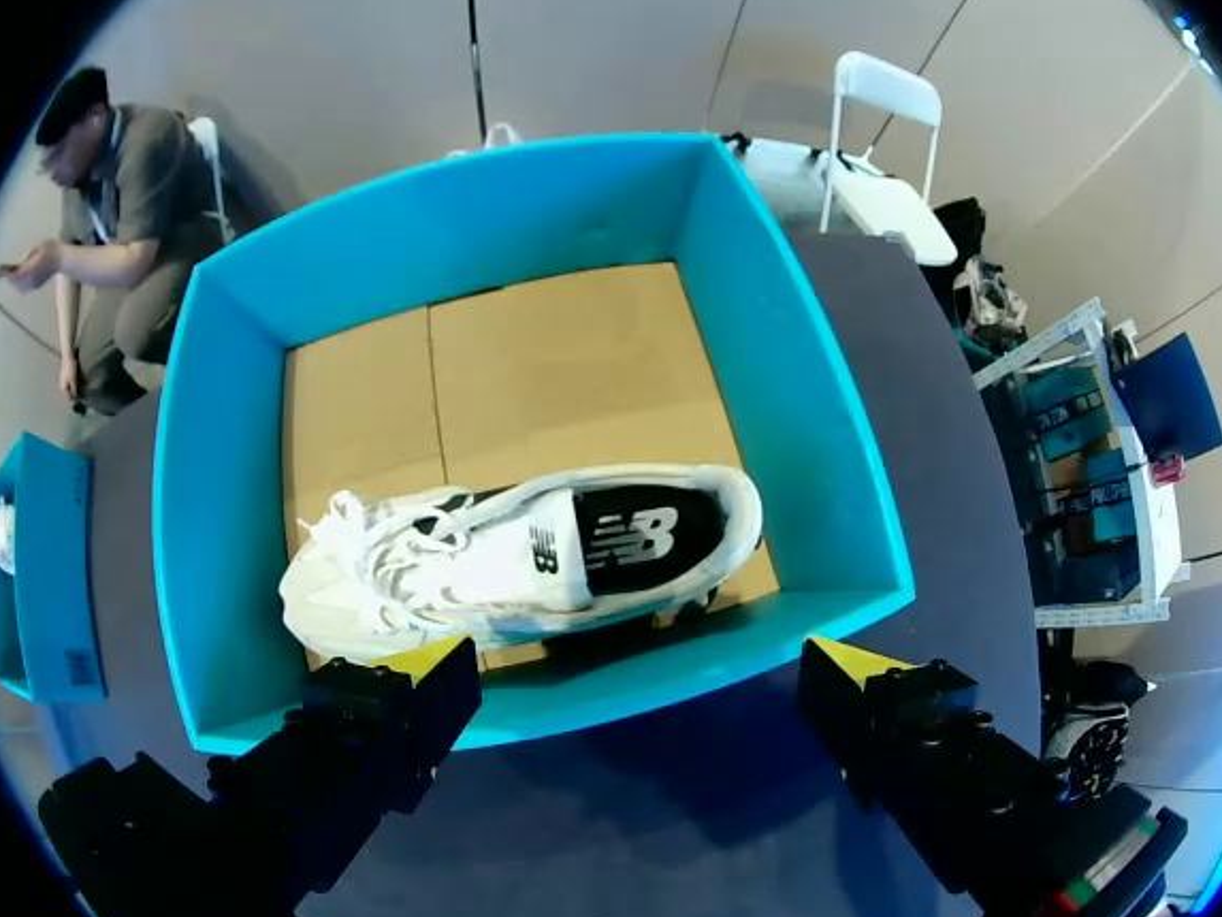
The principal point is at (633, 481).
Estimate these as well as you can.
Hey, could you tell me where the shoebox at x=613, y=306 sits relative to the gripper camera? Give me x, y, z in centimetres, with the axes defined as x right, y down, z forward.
(-2.1, -13.8, 33.8)
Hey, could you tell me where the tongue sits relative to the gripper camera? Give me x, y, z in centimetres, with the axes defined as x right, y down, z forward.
(-5.2, 3.6, 19.0)
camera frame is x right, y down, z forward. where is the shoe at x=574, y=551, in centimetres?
(-2.8, 3.0, 18.7)
